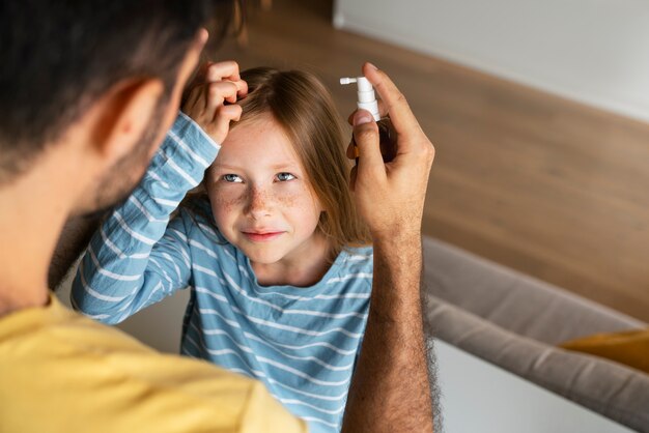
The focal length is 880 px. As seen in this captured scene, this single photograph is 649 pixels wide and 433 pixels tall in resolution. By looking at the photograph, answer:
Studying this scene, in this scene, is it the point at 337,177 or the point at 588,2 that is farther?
the point at 588,2

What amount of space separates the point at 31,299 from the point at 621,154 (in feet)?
10.5

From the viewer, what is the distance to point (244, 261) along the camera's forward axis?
50.8 inches

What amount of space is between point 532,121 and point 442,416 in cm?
262

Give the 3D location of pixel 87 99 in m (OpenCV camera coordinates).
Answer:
(-0.17, -0.09, 0.65)

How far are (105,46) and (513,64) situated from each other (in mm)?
3640

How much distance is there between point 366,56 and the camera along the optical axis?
421cm

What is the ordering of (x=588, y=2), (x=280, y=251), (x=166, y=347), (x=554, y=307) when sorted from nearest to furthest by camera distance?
(x=280, y=251), (x=166, y=347), (x=554, y=307), (x=588, y=2)

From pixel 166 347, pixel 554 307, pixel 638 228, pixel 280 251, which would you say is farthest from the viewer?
pixel 638 228

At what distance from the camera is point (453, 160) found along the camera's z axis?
3455 millimetres

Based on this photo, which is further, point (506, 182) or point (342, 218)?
point (506, 182)

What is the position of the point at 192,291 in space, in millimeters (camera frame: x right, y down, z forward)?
(-200, 114, 1340)

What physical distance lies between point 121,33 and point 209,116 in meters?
0.46

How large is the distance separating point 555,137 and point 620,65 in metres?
0.51

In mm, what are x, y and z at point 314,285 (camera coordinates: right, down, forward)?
(-14, 101, 1290)

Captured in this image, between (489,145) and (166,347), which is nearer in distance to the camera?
(166,347)

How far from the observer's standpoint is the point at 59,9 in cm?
62

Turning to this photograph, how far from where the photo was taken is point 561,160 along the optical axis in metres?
3.49

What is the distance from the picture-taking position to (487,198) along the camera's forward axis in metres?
3.28

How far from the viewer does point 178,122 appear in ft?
3.65

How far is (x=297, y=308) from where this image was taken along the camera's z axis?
1285mm

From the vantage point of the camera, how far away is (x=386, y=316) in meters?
1.10

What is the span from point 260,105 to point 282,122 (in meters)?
0.04
